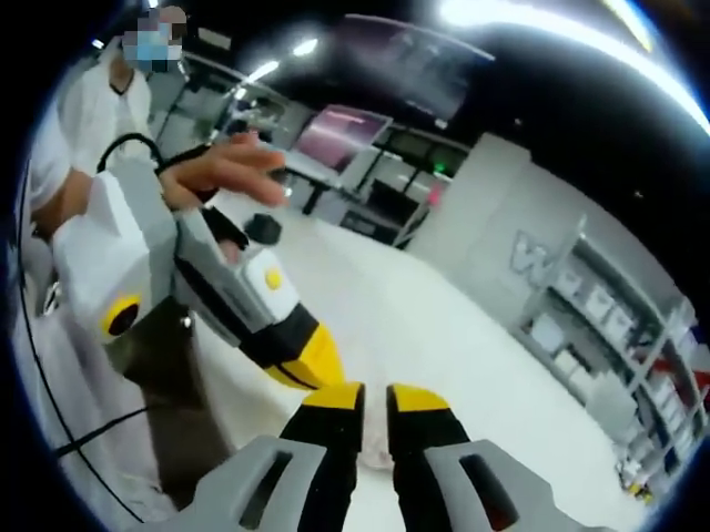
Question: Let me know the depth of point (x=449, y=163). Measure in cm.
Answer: 260.3 cm

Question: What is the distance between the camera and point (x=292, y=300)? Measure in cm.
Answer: 10.2 cm

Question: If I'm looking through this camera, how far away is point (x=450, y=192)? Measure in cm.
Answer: 228.8 cm

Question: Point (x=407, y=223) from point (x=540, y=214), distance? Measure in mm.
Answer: 1418 mm

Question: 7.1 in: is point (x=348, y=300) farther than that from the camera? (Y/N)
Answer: Y

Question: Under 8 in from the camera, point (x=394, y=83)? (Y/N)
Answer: N

